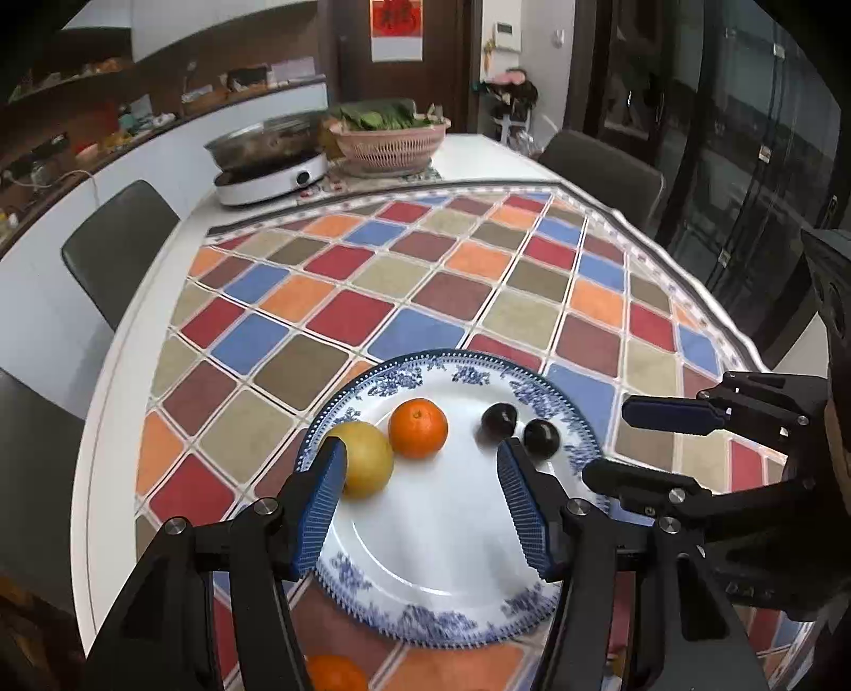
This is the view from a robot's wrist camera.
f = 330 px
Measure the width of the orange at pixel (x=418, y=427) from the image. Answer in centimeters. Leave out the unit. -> 4.0
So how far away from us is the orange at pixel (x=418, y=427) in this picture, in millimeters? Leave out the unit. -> 205
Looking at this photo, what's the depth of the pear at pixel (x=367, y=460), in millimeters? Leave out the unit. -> 180
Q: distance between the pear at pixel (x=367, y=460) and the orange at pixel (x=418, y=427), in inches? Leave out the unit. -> 1.6
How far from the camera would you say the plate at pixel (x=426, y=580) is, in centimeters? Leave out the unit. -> 16.6
